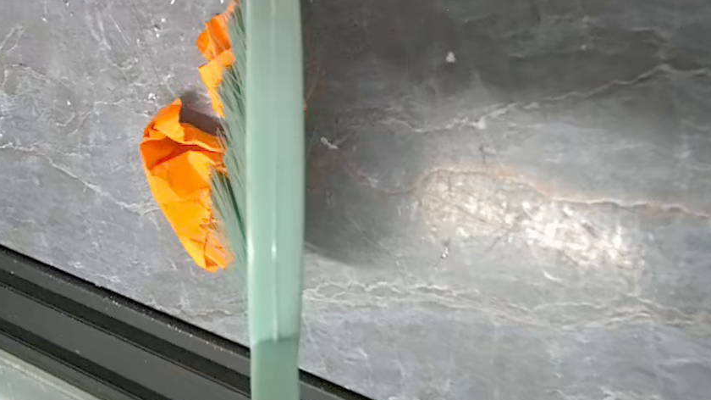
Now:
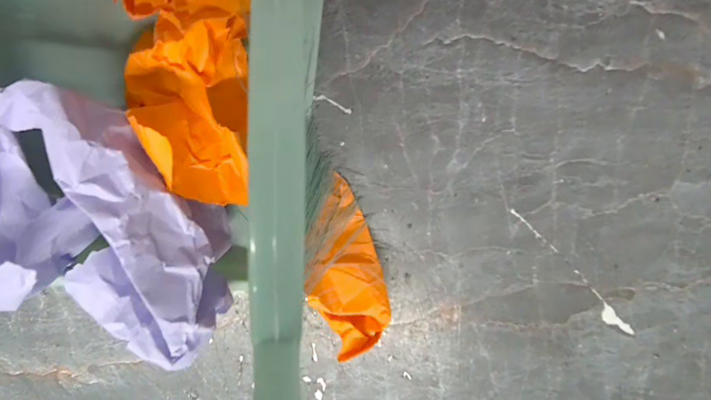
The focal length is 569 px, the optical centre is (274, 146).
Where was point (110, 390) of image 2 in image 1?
out of view
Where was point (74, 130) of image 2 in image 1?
out of view
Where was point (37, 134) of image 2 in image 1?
out of view
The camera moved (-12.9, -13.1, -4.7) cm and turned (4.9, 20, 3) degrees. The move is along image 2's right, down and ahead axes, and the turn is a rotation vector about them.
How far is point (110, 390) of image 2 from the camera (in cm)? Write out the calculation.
In image 1: out of view, so can't triangulate
Depth: about 24.3 cm
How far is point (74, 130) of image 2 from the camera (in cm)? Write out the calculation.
In image 1: out of view, so can't triangulate
Depth: about 16.5 cm
